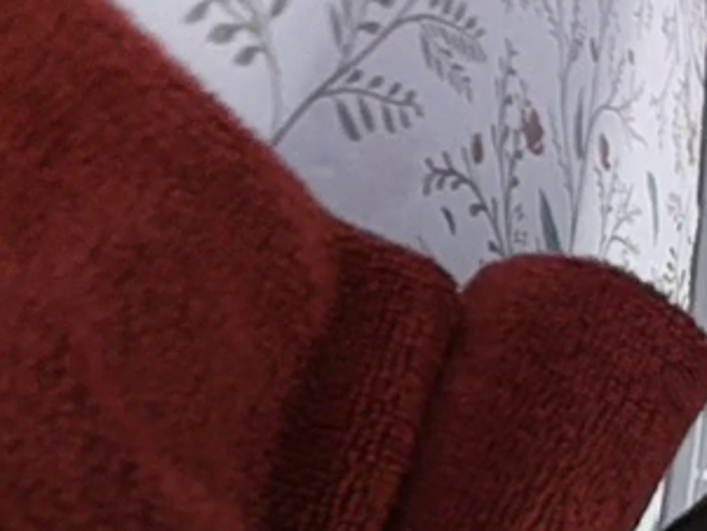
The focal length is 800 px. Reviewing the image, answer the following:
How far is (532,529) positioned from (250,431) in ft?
0.098

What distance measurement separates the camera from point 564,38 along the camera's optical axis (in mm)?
210

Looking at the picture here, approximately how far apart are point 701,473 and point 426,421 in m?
0.292

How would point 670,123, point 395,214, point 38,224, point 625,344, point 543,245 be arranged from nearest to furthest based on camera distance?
point 38,224 < point 625,344 < point 395,214 < point 543,245 < point 670,123

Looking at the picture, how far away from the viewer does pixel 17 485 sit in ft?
0.185

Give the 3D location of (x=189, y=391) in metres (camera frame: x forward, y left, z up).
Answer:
(0.072, 0.015, -0.011)

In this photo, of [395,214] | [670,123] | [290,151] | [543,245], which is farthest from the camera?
[670,123]

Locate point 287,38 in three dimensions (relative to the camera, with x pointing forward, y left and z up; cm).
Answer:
(11.1, 1.0, 3.2)

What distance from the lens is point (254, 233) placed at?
8.2cm

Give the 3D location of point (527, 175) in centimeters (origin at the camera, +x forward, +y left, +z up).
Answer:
(17.8, -3.9, 2.1)

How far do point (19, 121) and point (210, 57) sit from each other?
39mm

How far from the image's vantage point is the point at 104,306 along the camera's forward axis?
6.7 centimetres

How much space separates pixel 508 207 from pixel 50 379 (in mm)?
124

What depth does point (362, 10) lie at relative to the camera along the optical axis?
127 millimetres

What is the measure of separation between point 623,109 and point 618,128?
0.012 m

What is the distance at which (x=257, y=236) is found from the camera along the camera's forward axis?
8.2 cm

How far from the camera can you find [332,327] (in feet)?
0.279

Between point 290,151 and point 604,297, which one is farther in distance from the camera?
point 290,151

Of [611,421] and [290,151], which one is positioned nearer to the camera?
[611,421]

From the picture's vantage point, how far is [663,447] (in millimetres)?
85

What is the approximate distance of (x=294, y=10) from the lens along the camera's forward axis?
0.372 feet

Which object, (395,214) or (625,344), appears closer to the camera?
(625,344)

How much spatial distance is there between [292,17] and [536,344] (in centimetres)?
6.0
